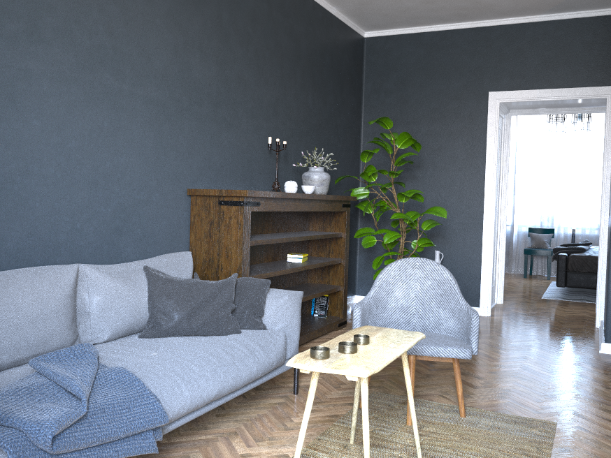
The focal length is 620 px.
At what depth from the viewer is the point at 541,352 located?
190 inches

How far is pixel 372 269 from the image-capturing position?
6884 millimetres

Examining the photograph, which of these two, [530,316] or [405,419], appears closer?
[405,419]

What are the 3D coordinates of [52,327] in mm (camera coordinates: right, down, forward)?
(-1045, 408, 2545)

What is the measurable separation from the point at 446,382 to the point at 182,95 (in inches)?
96.8

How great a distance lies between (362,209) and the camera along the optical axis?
5.98 meters

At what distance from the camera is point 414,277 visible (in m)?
3.51

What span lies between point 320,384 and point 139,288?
134 cm

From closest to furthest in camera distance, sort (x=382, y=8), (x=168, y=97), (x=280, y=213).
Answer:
(x=168, y=97), (x=280, y=213), (x=382, y=8)

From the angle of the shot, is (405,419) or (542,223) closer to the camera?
(405,419)

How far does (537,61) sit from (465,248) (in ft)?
6.50

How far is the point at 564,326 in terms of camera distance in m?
5.94

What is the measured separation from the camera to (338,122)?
6290 millimetres

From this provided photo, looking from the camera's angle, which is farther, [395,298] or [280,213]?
[280,213]

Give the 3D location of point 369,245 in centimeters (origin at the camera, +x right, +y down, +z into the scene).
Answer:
(59, 15, 576)

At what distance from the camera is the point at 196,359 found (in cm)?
273

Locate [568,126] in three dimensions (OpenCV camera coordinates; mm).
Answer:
(4287, -1669, 10147)

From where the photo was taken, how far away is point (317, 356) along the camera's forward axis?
2.22 m

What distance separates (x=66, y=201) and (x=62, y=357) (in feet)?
3.49

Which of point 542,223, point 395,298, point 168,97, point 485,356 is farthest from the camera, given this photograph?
point 542,223

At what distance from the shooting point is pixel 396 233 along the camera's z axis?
551cm

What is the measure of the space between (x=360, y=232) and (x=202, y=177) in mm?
2219

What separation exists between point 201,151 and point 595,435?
2829 millimetres
